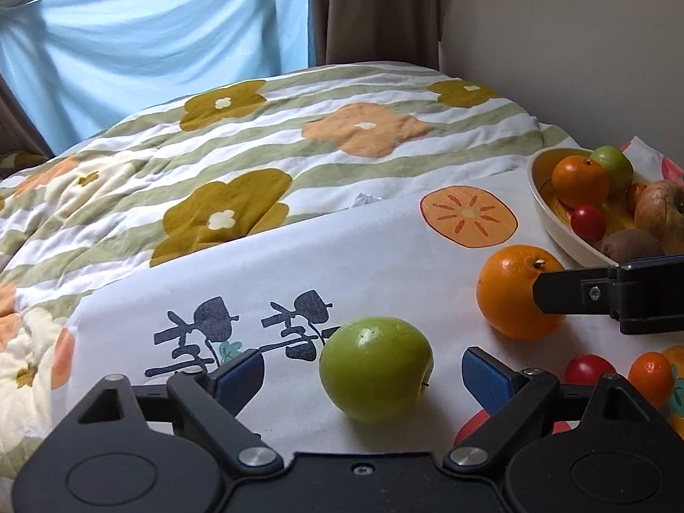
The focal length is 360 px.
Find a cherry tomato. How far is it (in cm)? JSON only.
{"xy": [586, 367], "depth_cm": 17.4}
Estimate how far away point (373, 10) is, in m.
1.126
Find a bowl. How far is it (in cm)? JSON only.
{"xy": [538, 169], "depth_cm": 30.3}
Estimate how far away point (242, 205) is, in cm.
60.7
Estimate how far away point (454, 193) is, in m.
0.318
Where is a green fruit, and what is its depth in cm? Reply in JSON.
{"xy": [375, 365], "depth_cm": 15.1}
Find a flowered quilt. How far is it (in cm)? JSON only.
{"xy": [194, 174], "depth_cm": 69.6}
